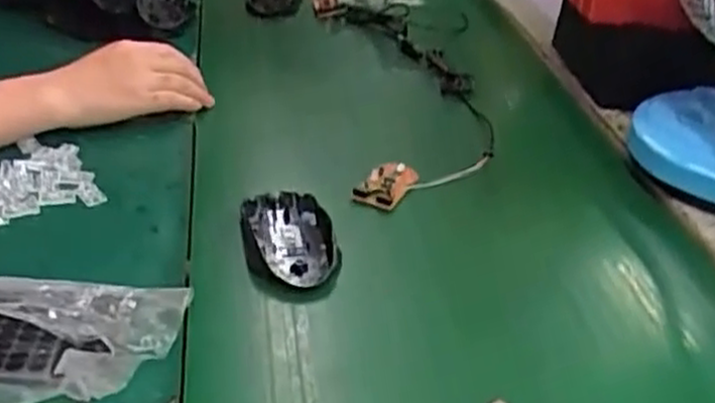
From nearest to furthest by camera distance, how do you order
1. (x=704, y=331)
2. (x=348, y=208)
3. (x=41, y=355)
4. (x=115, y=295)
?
(x=41, y=355) → (x=115, y=295) → (x=348, y=208) → (x=704, y=331)

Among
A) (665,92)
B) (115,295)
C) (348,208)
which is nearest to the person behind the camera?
(115,295)

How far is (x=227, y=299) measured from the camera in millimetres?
547

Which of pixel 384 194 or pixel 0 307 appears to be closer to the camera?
pixel 0 307

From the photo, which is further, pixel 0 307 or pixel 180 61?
pixel 180 61

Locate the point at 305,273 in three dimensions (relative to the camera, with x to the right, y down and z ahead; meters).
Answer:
(-0.037, 0.051, 0.562)

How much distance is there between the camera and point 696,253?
27.35 inches

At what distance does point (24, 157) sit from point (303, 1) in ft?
1.697

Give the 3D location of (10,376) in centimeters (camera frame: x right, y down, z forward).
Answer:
(-19.8, 9.9, 44.7)

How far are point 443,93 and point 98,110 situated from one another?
1.224 ft

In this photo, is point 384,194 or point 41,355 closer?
point 41,355

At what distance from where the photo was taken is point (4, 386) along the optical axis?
0.439m

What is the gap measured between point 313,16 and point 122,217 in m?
0.490

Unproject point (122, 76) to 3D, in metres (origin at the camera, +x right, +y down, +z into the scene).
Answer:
(-0.209, -0.111, 0.702)

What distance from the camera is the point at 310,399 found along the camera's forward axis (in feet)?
1.536

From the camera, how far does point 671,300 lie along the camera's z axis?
726 millimetres

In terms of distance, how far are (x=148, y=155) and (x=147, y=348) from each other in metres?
0.247

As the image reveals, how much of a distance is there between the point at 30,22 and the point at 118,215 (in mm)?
473

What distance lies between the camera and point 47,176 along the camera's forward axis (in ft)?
2.072

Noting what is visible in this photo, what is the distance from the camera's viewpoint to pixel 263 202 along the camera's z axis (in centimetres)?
62.7

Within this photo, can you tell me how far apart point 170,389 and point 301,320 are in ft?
0.343

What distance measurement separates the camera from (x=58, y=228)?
0.585 metres

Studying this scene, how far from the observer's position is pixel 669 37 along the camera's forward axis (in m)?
0.784
